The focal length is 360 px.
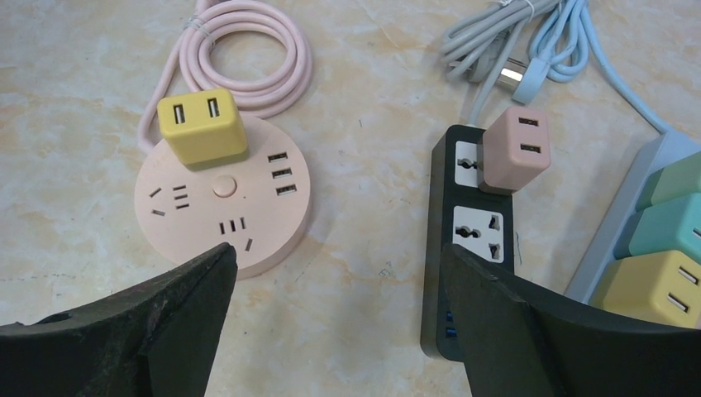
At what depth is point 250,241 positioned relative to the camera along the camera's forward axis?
21.4 cm

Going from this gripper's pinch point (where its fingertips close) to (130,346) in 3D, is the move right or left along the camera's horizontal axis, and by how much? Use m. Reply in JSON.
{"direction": "left", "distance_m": 0.043}

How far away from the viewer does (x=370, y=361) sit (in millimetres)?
225

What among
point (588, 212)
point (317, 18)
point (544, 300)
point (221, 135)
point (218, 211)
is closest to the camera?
point (544, 300)

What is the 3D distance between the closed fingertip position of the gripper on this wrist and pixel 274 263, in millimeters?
97

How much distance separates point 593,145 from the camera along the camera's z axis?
302mm

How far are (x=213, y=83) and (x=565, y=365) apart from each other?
10.75 inches

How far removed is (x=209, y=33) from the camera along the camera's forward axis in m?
0.28

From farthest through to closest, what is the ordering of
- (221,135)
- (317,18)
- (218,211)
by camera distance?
(317,18) > (218,211) > (221,135)

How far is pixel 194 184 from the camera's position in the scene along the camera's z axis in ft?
0.73

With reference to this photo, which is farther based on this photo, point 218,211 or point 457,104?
point 457,104

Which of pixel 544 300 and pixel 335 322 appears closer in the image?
pixel 544 300

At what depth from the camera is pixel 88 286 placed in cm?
22.2

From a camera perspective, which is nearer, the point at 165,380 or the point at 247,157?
the point at 165,380

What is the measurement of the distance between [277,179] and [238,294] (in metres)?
0.08

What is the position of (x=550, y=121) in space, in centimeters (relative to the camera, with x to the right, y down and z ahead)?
(17.3, -6.9, 30.6)

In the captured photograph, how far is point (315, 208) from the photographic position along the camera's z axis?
0.26 metres

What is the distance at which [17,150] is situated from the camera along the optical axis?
0.25m

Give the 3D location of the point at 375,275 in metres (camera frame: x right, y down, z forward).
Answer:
(0.017, 0.051, 0.244)

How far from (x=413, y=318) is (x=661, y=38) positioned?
1.265 ft

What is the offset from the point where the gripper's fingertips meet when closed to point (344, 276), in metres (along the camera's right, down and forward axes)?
(0.000, 0.031, 0.092)

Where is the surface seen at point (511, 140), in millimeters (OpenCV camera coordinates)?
(92, -35, 203)

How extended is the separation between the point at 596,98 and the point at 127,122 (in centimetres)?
39.5

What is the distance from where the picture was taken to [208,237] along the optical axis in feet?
0.69

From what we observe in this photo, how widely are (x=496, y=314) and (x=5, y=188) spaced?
0.31 m

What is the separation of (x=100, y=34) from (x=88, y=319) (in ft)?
1.01

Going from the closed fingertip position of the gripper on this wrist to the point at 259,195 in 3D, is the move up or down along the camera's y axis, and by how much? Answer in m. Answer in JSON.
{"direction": "up", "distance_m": 0.024}
